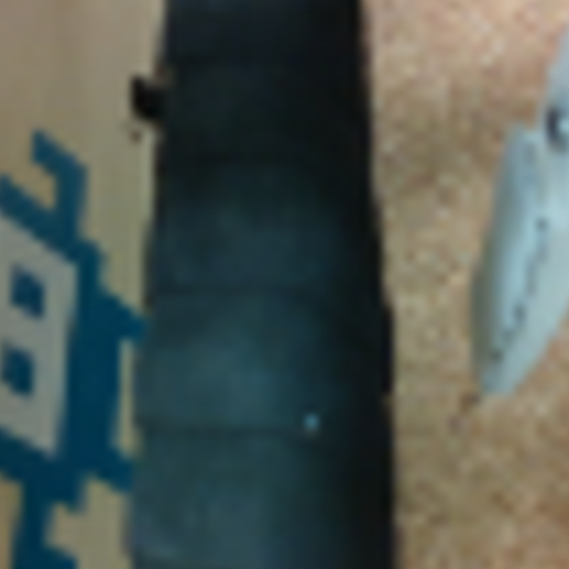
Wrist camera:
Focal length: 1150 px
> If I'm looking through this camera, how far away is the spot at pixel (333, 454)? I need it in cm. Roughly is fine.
13 centimetres
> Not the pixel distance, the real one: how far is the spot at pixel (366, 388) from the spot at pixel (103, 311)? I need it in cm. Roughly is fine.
10 centimetres
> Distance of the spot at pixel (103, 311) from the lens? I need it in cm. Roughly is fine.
23 centimetres
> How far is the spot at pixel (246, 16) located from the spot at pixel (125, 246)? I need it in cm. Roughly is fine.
10 centimetres
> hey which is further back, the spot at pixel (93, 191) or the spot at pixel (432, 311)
The spot at pixel (432, 311)
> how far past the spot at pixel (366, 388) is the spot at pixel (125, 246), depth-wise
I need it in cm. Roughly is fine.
10 centimetres
